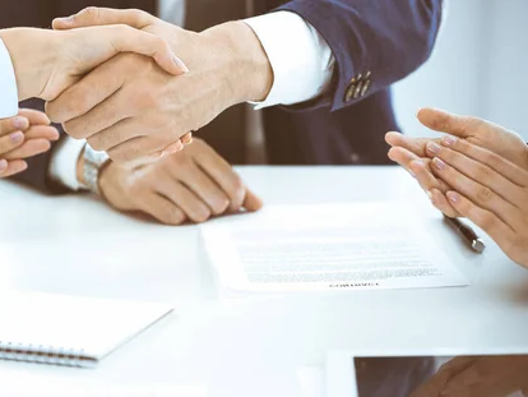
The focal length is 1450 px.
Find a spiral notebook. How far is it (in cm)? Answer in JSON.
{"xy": [5, 326], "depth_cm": 98.9}
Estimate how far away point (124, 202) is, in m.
1.310
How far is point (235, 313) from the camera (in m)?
1.037
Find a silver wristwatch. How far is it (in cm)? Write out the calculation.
Location: (93, 167)
Endpoints: (91, 190), (95, 149)
Span in pixels = √((95 - 91)² + (190 - 149)²) = 41 px
Real span ≈ 3.9 cm
Depth = focal length · real span / span in pixels = 1450 · 3.9 / 41 = 137.9 cm
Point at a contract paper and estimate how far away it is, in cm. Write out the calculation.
Location: (327, 249)
Endpoints: (204, 244), (447, 257)
Span in pixels = √((447 - 204)² + (257 - 244)²) = 243 px
Real span ≈ 19.4 cm
Depth = focal length · real span / span in pixels = 1450 · 19.4 / 243 = 115.8 cm
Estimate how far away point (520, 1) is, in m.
1.785
